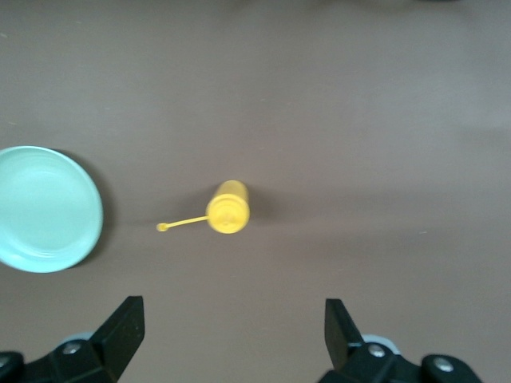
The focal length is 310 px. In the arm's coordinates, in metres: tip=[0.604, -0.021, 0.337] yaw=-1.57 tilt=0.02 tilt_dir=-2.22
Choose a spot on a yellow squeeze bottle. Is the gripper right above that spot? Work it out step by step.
Yellow squeeze bottle: pixel (227, 209)
Spot straight below the gripper: (243, 222)
Gap right in the picture: about -0.017 m
Gap up in the picture: about 0.017 m
Picture right, in the arm's axes = (cos(yaw), sin(yaw)) = (cos(-1.57), sin(-1.57)) = (0.001, -1.000)
Picture up, in the arm's axes = (-sin(yaw), cos(yaw)) = (1.000, 0.001)
Move = gap right * picture right + gap up * picture up = -0.017 * (0.001, -1.000) + 0.017 * (1.000, 0.001) = (0.017, 0.017) m
New position = tip + move = (0.604, -0.021) + (0.017, 0.017) = (0.621, -0.004) m
Distance to move = sqrt(0.017^2 + 0.017^2) = 0.024 m
Lined up (within 0.02 m)? 0.024 >= 0.02, so no
